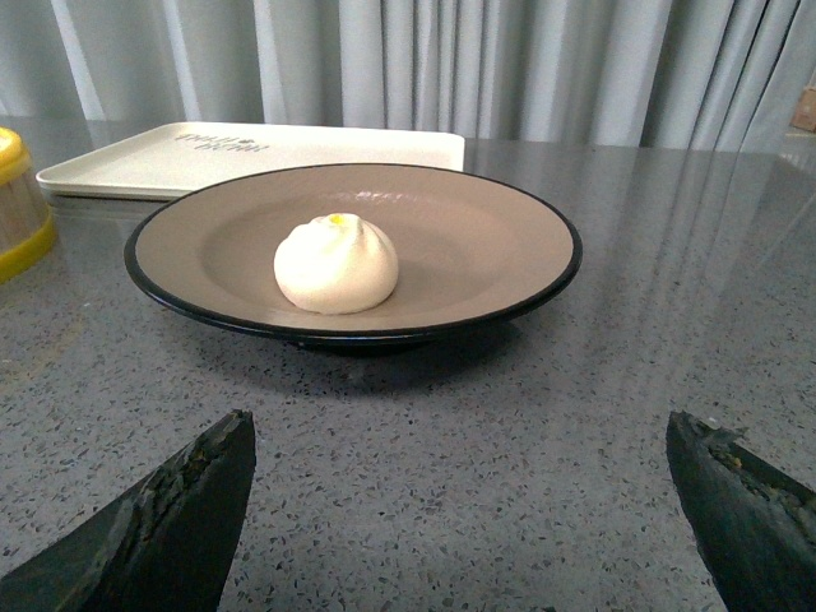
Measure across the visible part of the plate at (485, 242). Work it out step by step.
Physical size ≈ 20.1 cm
Edges: (125, 258), (580, 258)
Size in the image = 580 − 125 = 455 px
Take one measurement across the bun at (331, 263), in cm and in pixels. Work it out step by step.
Physical size ≈ 5.7 cm
Edges: (273, 263), (397, 263)
Size in the image = 397 − 273 = 124 px
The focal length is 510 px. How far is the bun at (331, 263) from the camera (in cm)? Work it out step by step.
Distance = focal length × physical size ÷ size in the image = 510 × 5.7 ÷ 124 = 23.4 cm
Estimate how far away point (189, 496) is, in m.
0.074
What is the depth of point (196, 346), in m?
0.249
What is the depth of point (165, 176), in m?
0.502
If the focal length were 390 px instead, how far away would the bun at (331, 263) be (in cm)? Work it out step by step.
Distance = focal length × physical size ÷ size in the image = 390 × 5.7 ÷ 124 = 17.9 cm
